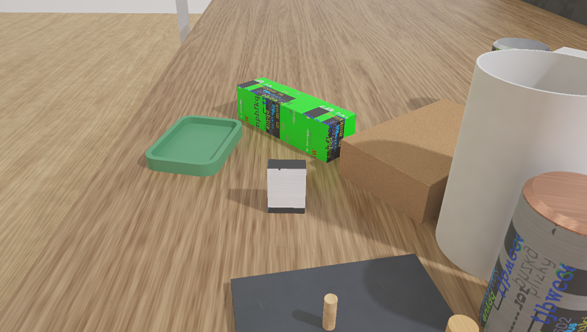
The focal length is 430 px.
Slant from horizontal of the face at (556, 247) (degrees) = 90
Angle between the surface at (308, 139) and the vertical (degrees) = 0
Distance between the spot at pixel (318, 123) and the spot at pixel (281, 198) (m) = 0.123
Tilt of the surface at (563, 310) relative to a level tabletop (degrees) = 90
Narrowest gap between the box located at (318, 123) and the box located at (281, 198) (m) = 0.087
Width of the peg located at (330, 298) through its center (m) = 0.009
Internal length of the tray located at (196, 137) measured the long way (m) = 0.110
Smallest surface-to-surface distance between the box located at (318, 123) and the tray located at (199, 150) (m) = 0.024
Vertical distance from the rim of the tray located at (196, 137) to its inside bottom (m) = 0.009
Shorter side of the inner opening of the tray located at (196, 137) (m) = 0.076
